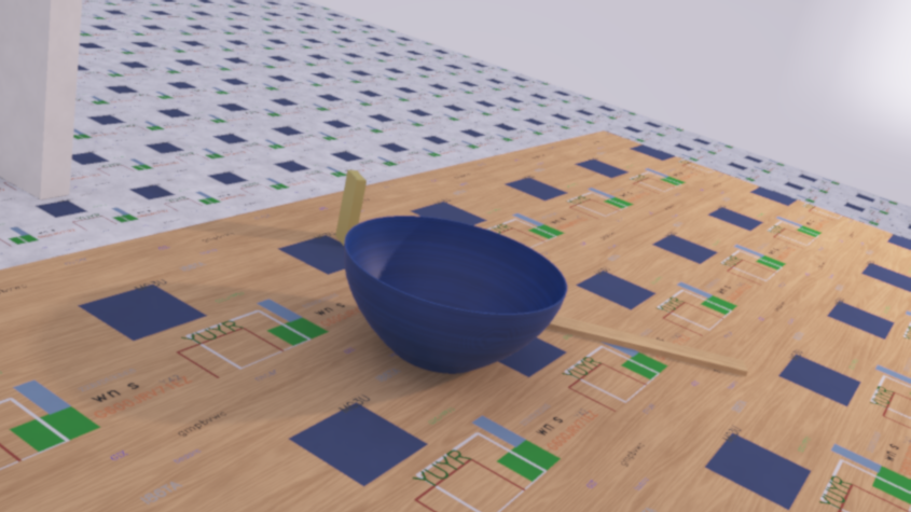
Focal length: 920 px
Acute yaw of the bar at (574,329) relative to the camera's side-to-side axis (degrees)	5
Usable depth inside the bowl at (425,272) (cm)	8
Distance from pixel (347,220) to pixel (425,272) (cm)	13
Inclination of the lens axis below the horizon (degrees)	22
